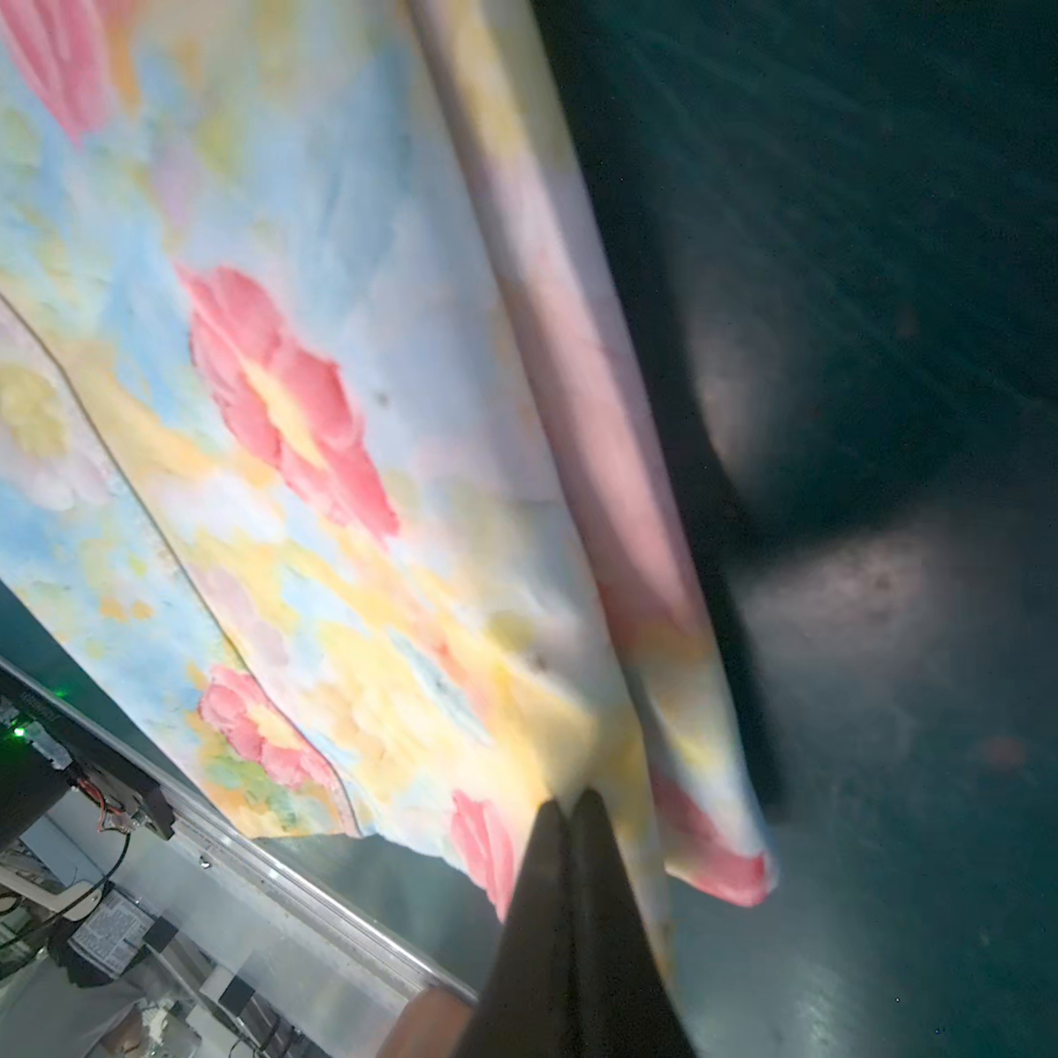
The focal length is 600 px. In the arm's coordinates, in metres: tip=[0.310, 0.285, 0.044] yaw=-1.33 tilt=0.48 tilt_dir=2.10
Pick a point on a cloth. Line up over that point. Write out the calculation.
Cloth: pixel (185, 274)
Spot straight below the gripper: (623, 674)
Offset right in the picture ≈ -0.068 m
Offset up in the picture ≈ 0.070 m
Picture right, in the arm's axes = (cos(yaw), sin(yaw)) = (cos(-1.33), sin(-1.33)) = (0.238, -0.971)
Picture up, in the arm's axes = (-sin(yaw), cos(yaw)) = (0.971, 0.238)
Move = offset right × picture right + offset up × picture up = -0.068 × (0.238, -0.971) + 0.070 × (0.971, 0.238) = (0.052, 0.083) m
Goal = tip + move = (0.310, 0.285) + (0.052, 0.083) = (0.362, 0.368) m
Length of the move = √(0.052² + 0.083²) = 0.098 m
Lined up before moving (within 0.02 m)? 0.098 ≥ 0.02, so no
